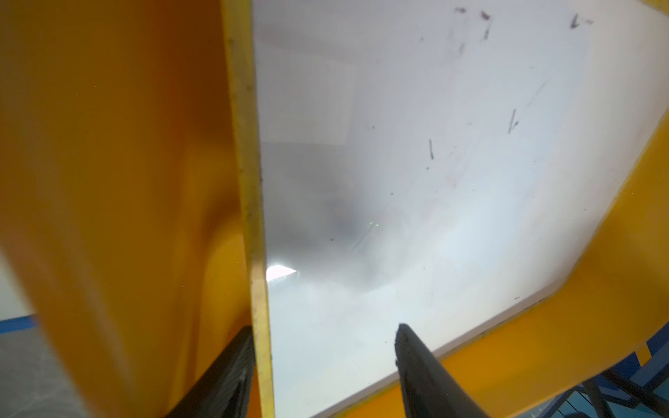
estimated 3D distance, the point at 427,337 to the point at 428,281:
6cm
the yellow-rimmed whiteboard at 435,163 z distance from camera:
9cm
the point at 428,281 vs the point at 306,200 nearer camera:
the point at 306,200
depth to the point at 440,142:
9cm
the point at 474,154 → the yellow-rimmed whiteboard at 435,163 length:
2cm
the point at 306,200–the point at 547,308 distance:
27cm
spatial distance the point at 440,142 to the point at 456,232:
5cm
